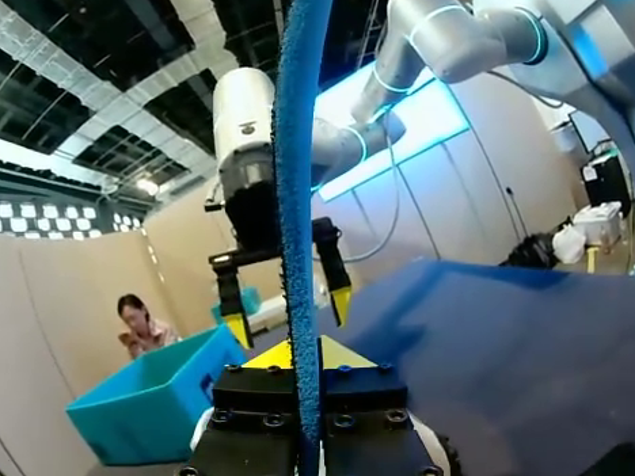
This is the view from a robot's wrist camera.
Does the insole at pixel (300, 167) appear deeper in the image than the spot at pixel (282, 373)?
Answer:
No.
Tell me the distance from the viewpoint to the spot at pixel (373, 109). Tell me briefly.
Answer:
The spot at pixel (373, 109) sits about 2.1 ft away.
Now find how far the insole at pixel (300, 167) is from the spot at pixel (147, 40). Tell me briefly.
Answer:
Straight line: 17.7 ft.
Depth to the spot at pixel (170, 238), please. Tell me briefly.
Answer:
Estimated at 8.1 ft.
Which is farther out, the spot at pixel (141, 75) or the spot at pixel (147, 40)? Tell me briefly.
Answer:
The spot at pixel (141, 75) is deeper.
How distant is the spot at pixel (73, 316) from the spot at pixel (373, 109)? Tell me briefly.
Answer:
Straight line: 7.6 ft.
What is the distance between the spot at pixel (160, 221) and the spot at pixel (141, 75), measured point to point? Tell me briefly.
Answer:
Best guess: 11.8 ft.
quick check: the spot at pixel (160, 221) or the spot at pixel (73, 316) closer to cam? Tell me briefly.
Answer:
The spot at pixel (73, 316).
